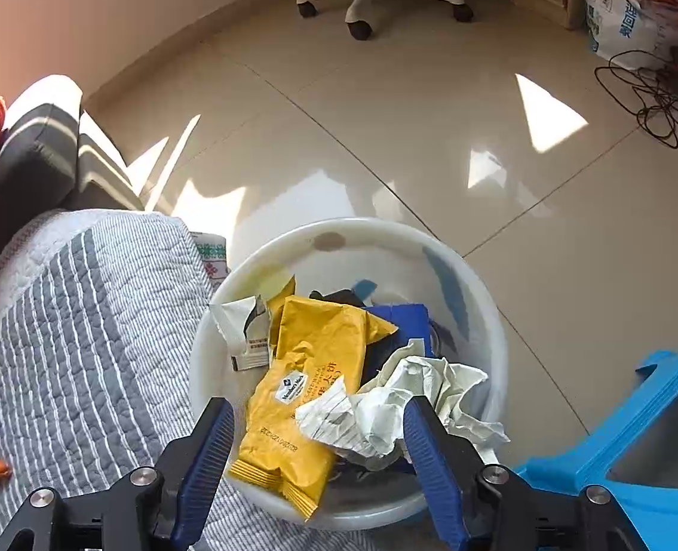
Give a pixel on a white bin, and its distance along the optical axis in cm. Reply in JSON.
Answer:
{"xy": [347, 229], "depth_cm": 24.3}

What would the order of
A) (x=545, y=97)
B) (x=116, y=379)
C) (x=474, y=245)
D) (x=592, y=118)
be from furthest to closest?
1. (x=545, y=97)
2. (x=592, y=118)
3. (x=474, y=245)
4. (x=116, y=379)

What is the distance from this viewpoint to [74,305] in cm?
32.1

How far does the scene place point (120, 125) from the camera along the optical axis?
3.391 ft

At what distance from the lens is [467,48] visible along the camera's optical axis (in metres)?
0.795

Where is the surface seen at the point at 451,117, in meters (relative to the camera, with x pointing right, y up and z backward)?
(0.232, 0.328, -0.686)

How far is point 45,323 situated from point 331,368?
36.0cm

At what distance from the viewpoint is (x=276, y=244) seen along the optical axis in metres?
0.243

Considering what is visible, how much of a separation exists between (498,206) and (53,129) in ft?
2.585

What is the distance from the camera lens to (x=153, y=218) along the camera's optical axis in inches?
15.49

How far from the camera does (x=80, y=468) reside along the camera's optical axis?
9.51 inches

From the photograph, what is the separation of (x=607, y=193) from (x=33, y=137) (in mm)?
979

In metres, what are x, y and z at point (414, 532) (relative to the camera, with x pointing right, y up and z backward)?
(0.100, -0.314, -0.369)

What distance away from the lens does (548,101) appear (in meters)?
0.659

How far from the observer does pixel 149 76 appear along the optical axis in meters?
1.160

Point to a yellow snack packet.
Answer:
(312,387)

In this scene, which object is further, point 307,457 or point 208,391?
point 208,391

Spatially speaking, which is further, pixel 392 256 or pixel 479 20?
pixel 479 20

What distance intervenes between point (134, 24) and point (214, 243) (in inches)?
50.82
